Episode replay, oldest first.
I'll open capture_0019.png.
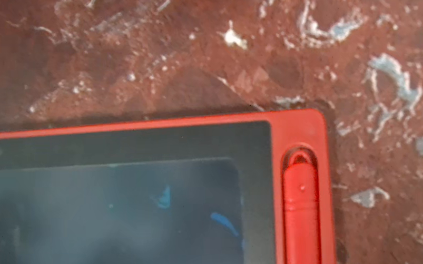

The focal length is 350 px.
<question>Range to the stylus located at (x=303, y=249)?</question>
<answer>9.1 cm</answer>
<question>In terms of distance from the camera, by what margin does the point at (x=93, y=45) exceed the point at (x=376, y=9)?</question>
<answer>3.8 cm</answer>
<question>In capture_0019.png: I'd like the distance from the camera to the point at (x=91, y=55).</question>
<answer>13.2 cm</answer>
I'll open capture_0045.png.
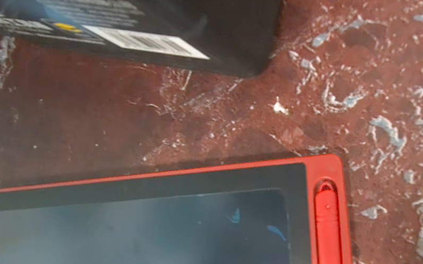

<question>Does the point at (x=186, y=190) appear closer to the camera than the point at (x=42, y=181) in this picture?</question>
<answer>yes</answer>
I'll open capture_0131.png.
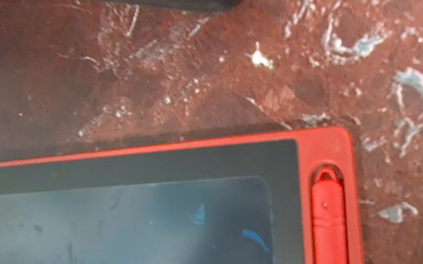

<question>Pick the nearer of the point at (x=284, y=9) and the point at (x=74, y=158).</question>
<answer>the point at (x=284, y=9)</answer>
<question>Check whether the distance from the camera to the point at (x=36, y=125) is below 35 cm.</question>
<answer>yes</answer>
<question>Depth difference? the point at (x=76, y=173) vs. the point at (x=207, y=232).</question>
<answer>2.9 cm</answer>
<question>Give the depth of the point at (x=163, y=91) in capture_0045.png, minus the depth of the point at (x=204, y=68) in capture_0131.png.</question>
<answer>6.8 cm</answer>
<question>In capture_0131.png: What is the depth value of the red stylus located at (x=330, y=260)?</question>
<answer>9.0 cm</answer>
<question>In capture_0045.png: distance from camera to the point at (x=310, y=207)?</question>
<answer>14.0 cm</answer>
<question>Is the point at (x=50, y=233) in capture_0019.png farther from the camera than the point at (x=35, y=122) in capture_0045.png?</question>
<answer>no</answer>
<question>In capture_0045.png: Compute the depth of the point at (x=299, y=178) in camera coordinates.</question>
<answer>14.5 cm</answer>
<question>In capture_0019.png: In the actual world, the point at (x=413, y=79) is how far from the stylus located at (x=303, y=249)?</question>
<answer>5.3 cm</answer>
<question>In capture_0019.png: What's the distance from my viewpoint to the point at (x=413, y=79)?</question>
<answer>8.7 cm</answer>
